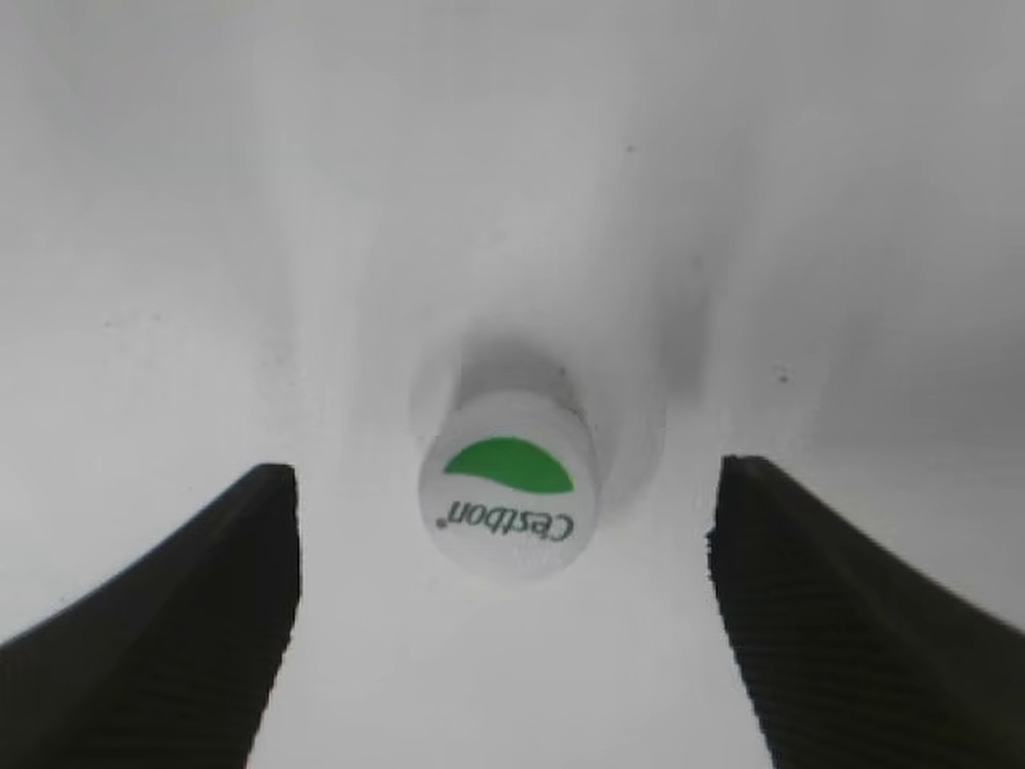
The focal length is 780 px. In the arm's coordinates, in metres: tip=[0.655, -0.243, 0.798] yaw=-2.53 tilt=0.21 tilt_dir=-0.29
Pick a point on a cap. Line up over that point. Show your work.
Cap: pixel (511, 486)
Going straight down, the gripper lands at: (513, 499)
Gap right in the image ≈ 0.000 m
Gap up in the image ≈ 0.003 m
Image right, in the arm's axes = (cos(yaw), sin(yaw)) = (cos(-2.53), sin(-2.53)) = (-0.819, -0.574)
Image up, in the arm's axes = (-sin(yaw), cos(yaw)) = (0.574, -0.819)
Move = gap right × image right + gap up × image up = 0.000 × (-0.819, -0.574) + 0.003 × (0.574, -0.819) = (0.002, -0.002) m
Goal = tip + move = (0.655, -0.243) + (0.002, -0.002) = (0.657, -0.245) m
Distance to move = √(0.002² + (-0.002)²) = 0.003 m
Lined up to begin with (within 0.02 m)? 0.003 < 0.02, so yes
